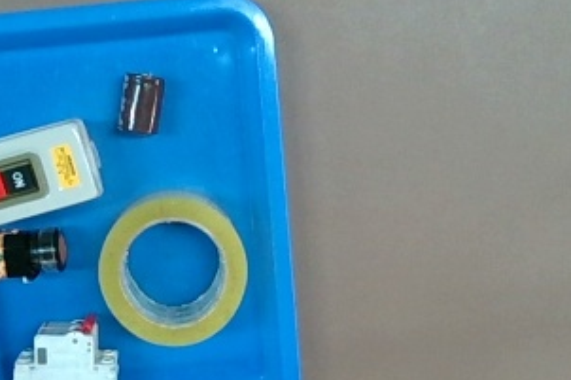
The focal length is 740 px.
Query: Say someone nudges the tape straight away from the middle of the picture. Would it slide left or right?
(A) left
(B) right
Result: A
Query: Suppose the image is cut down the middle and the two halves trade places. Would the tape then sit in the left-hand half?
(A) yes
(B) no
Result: B
